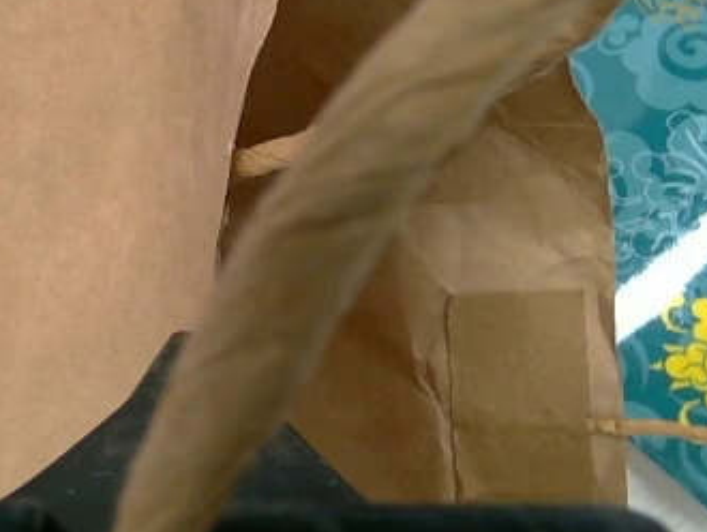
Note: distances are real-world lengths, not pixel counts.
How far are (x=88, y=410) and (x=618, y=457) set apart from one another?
0.166 metres

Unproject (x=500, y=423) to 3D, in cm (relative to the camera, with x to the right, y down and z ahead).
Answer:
(4.3, 4.7, 26.1)

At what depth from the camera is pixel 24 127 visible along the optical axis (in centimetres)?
18.0

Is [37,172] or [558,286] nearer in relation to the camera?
[37,172]

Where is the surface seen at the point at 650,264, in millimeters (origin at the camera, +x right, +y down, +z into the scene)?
(111, -1, 334)

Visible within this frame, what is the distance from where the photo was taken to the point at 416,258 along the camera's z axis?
26.2 centimetres

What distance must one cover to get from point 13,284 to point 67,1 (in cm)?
6.5

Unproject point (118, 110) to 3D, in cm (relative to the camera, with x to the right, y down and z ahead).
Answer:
(-4.8, -3.2, 16.7)

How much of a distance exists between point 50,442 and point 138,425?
0.215 ft

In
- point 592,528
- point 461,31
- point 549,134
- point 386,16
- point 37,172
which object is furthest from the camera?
point 549,134

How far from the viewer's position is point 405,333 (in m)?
0.265

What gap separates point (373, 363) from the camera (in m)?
0.262

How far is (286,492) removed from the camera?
0.080 m

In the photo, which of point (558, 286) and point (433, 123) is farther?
point (558, 286)

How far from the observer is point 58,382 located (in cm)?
15.6

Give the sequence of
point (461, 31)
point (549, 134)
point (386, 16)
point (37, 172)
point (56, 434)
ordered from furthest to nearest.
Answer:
point (549, 134) > point (386, 16) > point (37, 172) > point (56, 434) > point (461, 31)

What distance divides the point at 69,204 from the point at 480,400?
14.5cm

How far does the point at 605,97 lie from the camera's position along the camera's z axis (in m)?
0.356

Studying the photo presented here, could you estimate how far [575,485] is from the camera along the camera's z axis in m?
0.255

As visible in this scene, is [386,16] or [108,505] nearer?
[108,505]

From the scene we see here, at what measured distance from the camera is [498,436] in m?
0.261

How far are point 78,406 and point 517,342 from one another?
0.147 metres
